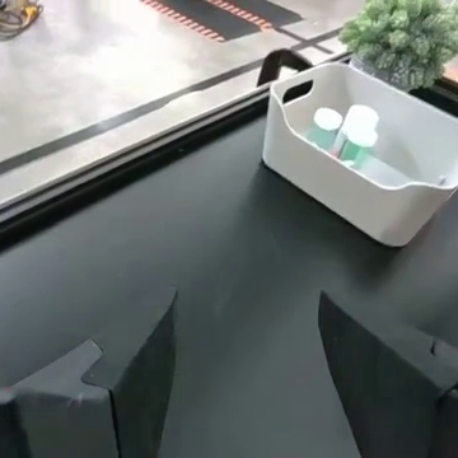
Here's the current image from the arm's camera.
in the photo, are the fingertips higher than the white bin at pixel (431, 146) no
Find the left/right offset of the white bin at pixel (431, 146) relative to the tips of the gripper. 220 millimetres to the right
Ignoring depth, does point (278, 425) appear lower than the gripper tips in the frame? yes
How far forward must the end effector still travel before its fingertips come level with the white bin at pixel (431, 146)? 344 millimetres
